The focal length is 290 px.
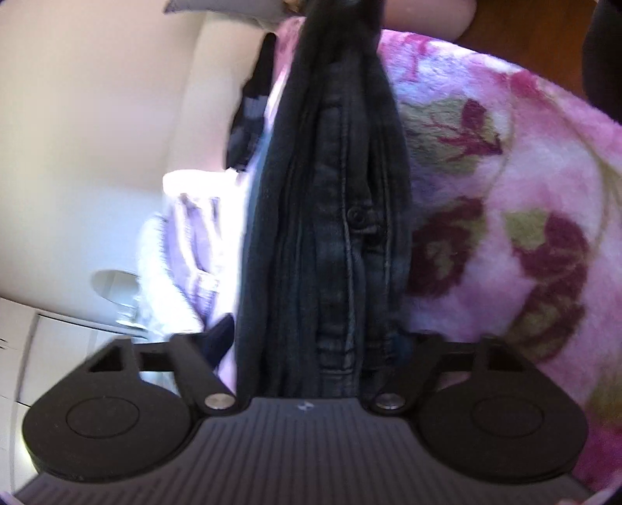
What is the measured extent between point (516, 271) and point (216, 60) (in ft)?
3.631

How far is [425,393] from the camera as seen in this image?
0.066 metres

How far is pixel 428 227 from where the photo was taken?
0.447 feet

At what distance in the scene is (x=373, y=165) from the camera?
0.105m

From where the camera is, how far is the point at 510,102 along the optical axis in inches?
3.91

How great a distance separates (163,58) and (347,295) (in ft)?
4.604

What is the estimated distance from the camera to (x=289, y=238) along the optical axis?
98 millimetres

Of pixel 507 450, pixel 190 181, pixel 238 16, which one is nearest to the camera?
pixel 507 450

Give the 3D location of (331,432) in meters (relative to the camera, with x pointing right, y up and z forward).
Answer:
(0.005, -0.037, 0.053)

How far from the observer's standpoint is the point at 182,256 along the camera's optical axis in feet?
3.056

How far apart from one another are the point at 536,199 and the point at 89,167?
6.083 feet

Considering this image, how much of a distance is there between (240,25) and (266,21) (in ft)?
0.294

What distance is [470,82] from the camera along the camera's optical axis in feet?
0.383

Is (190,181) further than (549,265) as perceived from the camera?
Yes

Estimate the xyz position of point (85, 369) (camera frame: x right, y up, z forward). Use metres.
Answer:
(-0.067, -0.034, 0.064)

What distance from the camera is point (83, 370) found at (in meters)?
0.062

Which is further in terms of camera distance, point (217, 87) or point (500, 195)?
point (217, 87)

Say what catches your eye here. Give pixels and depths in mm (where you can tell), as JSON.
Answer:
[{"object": "dark striped garment", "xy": [253, 108]}, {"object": "pink floral blanket", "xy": [505, 194], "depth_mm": 105}]
